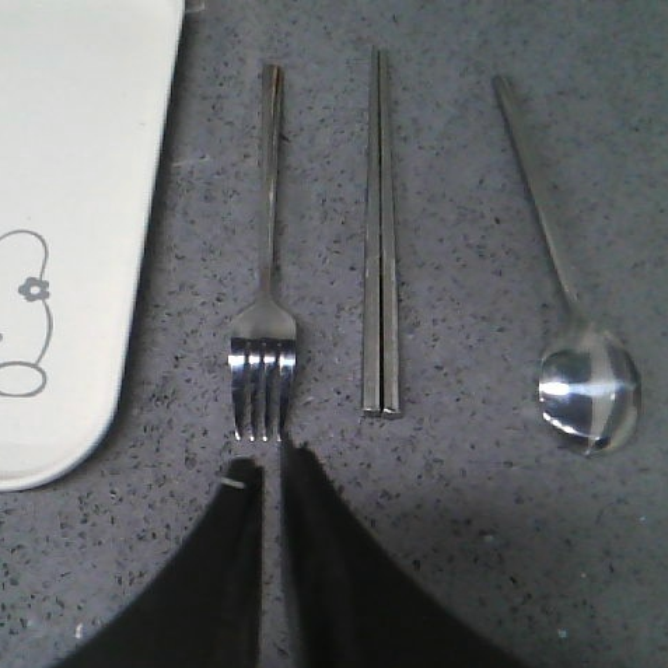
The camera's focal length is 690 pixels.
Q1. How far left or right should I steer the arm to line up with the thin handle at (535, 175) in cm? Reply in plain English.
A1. Roughly 11 centimeters to the right for the thin handle at (535, 175).

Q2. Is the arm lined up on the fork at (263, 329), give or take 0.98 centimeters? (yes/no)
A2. No.

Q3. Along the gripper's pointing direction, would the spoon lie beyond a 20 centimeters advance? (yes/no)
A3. No.

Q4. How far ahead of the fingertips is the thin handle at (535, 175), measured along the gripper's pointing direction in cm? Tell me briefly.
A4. Still 20 centimeters.

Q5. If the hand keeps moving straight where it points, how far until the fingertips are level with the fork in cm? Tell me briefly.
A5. The fork is 14 centimeters ahead.

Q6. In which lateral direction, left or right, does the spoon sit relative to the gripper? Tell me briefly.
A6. The answer is right.

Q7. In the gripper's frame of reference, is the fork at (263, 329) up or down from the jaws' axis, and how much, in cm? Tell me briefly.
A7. Shift 2 centimeters down.

